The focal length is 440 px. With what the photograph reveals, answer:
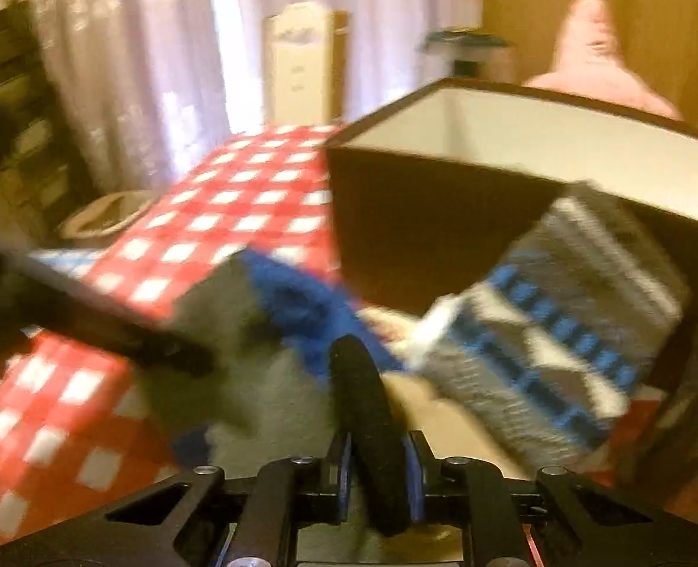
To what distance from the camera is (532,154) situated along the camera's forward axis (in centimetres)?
42.0

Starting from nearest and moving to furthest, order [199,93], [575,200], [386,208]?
[575,200] → [386,208] → [199,93]

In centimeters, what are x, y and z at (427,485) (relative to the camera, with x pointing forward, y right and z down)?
(8.5, 1.6, 4.2)

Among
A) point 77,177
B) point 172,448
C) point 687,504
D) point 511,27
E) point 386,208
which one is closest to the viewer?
point 687,504

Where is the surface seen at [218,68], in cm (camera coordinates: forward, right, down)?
(144.3, -48.4, -79.7)

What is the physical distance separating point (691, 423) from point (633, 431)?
0.357 feet

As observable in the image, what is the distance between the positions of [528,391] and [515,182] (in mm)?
104

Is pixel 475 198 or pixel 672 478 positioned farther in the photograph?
pixel 475 198

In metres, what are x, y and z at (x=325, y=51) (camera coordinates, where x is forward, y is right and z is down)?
(0.906, -0.059, -0.528)

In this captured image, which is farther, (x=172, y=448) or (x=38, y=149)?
(x=38, y=149)

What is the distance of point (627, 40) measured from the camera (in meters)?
0.452

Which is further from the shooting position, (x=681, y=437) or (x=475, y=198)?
(x=475, y=198)

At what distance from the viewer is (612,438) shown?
205 mm

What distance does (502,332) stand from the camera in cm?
19.1

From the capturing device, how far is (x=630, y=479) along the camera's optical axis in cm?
15.2

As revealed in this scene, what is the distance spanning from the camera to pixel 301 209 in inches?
17.42

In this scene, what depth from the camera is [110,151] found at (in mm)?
1836

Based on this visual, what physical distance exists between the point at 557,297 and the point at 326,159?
0.159 m

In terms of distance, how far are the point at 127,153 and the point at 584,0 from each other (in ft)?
6.288

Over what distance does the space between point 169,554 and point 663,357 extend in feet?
0.870

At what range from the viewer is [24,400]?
25.8cm

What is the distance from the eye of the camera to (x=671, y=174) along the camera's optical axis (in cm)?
34.4

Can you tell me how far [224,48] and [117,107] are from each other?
611mm
